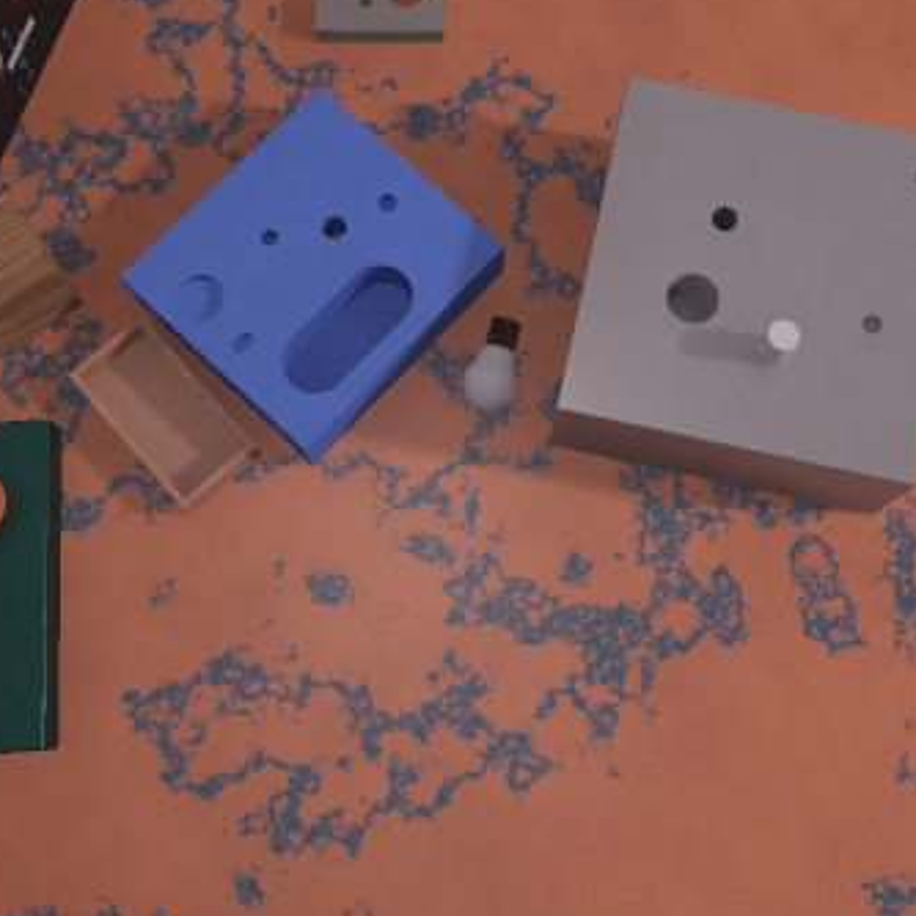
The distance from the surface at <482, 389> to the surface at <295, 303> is 8.7 cm.
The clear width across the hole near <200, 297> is 2.0 cm.
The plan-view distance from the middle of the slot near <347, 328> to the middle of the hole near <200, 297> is 6.4 cm.
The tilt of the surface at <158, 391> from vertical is 90 deg.
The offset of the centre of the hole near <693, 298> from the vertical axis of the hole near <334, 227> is 15.3 cm.
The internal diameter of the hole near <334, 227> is 1.0 cm.
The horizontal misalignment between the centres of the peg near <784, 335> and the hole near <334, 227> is 18.9 cm.
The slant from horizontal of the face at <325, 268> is 0 deg.
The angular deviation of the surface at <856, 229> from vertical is 90 deg.
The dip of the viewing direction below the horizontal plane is 78 deg.
